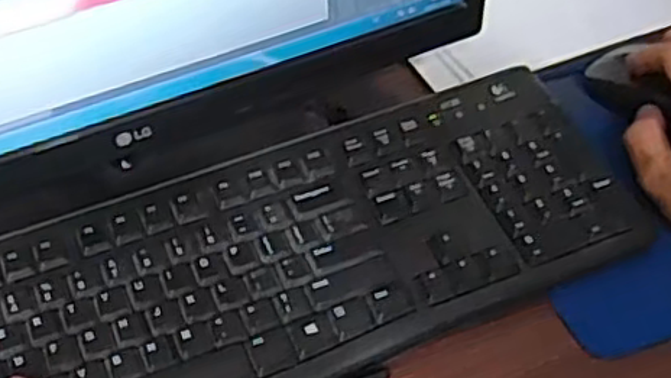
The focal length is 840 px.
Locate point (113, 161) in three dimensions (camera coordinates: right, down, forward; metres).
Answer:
(-0.143, -0.018, 0.534)

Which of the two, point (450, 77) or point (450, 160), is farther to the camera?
point (450, 77)

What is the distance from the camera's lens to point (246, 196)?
497 millimetres

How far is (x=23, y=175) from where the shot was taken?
1.665 ft

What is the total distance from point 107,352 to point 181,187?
113 mm

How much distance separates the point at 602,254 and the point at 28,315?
0.319 m

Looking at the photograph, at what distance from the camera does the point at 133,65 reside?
440mm

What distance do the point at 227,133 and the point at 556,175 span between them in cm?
21.0

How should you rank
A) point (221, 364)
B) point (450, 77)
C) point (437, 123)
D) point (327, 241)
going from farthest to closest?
point (450, 77), point (437, 123), point (327, 241), point (221, 364)

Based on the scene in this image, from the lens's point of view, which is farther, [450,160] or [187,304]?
[450,160]

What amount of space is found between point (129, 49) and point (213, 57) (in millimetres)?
44

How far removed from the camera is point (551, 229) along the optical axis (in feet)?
1.610

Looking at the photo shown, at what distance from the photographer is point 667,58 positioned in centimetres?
52.9

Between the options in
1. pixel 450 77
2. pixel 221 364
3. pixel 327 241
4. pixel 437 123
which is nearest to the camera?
pixel 221 364

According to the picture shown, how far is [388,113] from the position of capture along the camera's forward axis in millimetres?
540

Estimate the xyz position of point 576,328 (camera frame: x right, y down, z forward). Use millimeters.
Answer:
(130, 76, 468)

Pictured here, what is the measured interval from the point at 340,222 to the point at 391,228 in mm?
29

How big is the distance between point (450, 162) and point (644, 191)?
115 millimetres

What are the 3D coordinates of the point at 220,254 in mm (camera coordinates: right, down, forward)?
(-65, 37, 469)

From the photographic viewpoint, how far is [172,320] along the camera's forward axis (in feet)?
1.456

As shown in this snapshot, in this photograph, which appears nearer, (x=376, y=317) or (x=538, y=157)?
(x=376, y=317)

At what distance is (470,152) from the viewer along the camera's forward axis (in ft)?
1.717

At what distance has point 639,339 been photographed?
1.532ft
